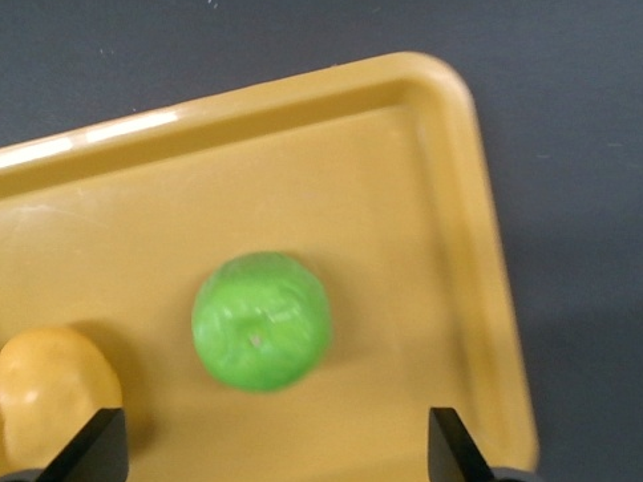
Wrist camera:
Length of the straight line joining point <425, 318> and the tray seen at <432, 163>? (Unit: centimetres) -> Approx. 9.4 cm.
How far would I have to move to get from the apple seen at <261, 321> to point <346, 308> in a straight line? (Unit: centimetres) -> Approx. 9.6 cm.
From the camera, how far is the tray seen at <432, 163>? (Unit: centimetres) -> Approx. 30.4 cm.
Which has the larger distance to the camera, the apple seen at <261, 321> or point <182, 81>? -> Point <182, 81>.
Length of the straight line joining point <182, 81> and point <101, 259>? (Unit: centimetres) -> Approx. 11.7 cm.
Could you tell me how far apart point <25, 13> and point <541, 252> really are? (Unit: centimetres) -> Approx. 33.7 cm.
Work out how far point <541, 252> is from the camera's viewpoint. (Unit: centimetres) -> Approx. 32.1 cm.
